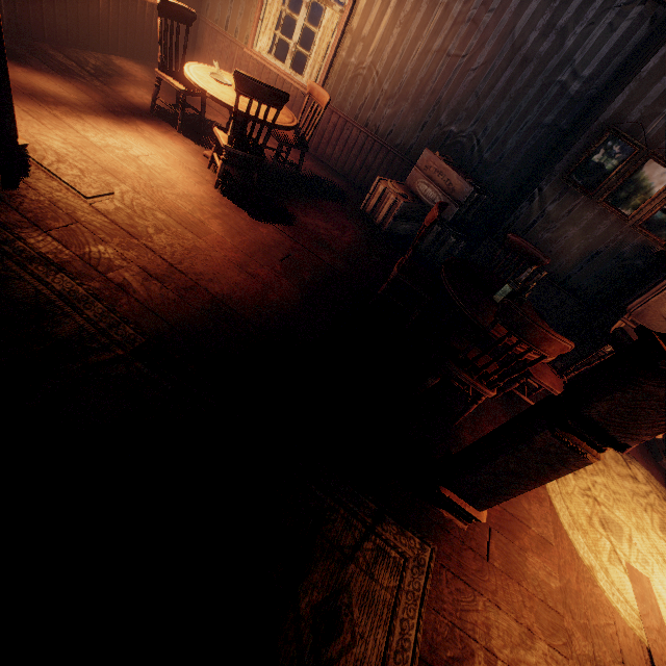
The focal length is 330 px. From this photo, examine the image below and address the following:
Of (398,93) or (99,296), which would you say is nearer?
(99,296)

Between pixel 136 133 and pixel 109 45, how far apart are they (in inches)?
101

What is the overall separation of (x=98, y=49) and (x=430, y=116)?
5202 mm

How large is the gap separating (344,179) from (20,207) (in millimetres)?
5019

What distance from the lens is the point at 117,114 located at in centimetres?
405

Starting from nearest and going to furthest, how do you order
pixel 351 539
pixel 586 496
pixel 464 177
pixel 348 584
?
pixel 348 584, pixel 351 539, pixel 586 496, pixel 464 177

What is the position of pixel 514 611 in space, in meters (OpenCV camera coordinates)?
(1.17, 1.79, 2.14)

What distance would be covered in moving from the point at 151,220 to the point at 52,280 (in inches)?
44.6

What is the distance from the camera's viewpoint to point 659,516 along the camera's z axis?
3547 millimetres

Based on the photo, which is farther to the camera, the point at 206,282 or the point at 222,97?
the point at 222,97

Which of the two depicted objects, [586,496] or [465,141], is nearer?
[586,496]

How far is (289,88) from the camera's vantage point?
6.06 metres

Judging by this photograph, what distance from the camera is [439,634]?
1.85 metres

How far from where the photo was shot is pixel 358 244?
4711mm

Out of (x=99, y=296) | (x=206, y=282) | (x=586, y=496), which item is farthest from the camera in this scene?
(x=586, y=496)

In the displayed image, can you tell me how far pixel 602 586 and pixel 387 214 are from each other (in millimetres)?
4786

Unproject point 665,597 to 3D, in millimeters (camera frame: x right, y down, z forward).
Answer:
(2791, 2223, 2795)

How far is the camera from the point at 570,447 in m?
1.75

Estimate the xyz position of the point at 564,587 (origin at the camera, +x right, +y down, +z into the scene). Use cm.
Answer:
(169, 186, 243)

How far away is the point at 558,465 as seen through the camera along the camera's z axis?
72.4 inches

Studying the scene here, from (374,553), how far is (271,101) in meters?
4.03

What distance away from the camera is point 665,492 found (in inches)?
155

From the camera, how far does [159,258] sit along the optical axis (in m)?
2.79
